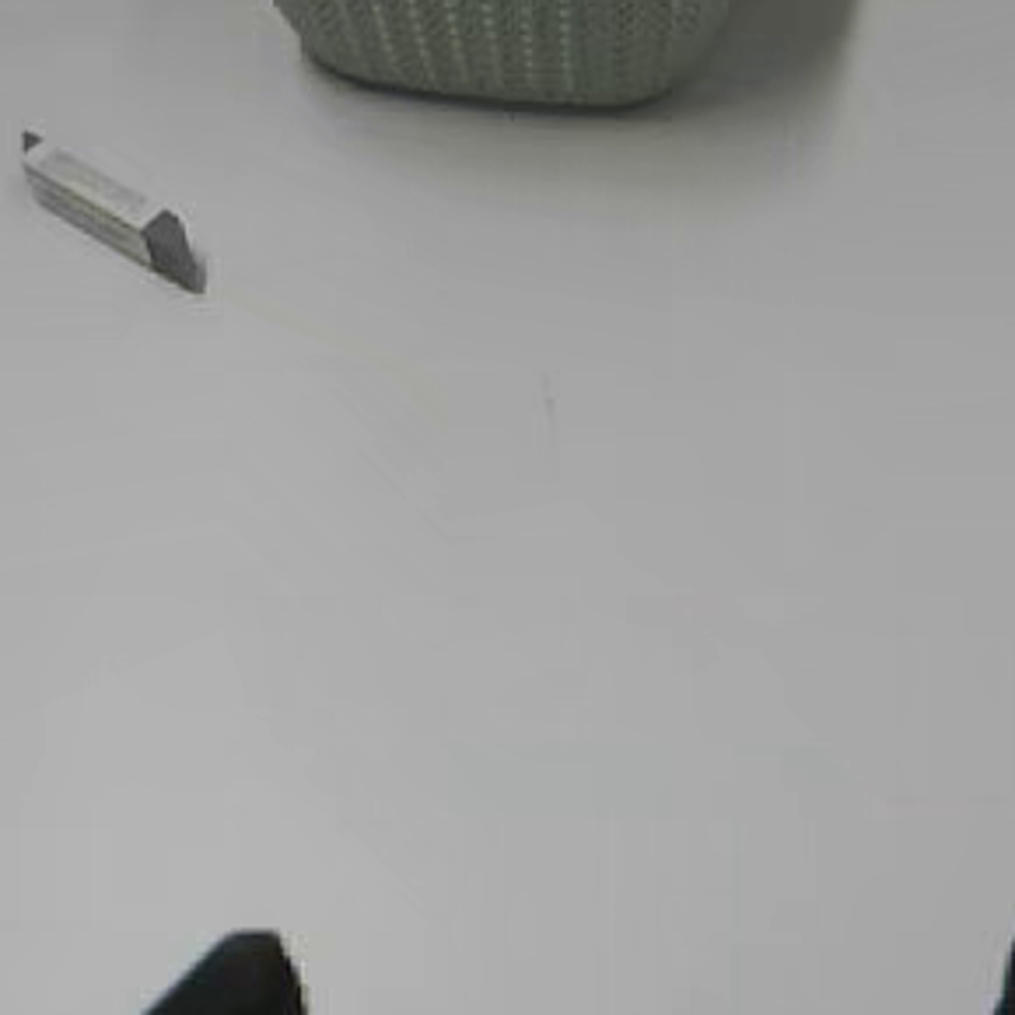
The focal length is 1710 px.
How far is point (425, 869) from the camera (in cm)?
35.9
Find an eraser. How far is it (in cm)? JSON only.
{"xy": [110, 211], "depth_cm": 43.9}
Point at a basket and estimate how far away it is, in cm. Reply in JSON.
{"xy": [509, 1], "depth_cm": 44.2}
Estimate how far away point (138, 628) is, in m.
0.390
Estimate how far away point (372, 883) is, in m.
0.358
